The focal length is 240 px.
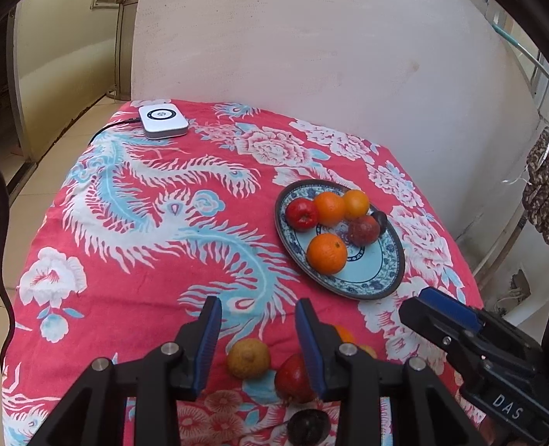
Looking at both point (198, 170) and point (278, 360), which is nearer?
point (278, 360)

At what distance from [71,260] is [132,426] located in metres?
0.13

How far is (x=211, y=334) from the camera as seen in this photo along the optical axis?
8.9 cm

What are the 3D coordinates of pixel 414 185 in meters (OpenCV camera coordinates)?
(0.292, -0.083, 0.431)

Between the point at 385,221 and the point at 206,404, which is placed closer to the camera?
the point at 206,404

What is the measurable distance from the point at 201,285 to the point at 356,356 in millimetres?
121

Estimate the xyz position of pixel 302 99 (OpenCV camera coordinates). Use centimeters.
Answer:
(5.5, -23.2, 40.3)

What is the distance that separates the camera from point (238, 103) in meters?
0.39

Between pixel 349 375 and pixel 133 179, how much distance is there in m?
0.24

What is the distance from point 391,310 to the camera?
7.67 inches

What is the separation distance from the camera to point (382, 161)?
1.472ft

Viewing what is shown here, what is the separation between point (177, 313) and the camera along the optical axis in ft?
0.46

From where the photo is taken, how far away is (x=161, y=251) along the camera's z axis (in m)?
0.17

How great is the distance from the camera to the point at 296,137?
375 millimetres

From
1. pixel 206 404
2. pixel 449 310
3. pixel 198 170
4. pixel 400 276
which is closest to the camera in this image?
pixel 206 404

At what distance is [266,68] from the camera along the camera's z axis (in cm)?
34.8

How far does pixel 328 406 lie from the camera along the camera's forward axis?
0.405 ft

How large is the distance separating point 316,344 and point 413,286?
0.20m

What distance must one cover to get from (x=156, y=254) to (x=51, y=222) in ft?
0.37

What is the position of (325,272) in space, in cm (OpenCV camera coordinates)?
(4.1, 3.9, 18.3)

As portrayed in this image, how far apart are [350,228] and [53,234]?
0.917ft

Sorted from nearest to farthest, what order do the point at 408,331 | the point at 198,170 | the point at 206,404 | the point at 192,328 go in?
the point at 192,328, the point at 206,404, the point at 408,331, the point at 198,170

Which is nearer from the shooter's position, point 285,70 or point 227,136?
point 227,136
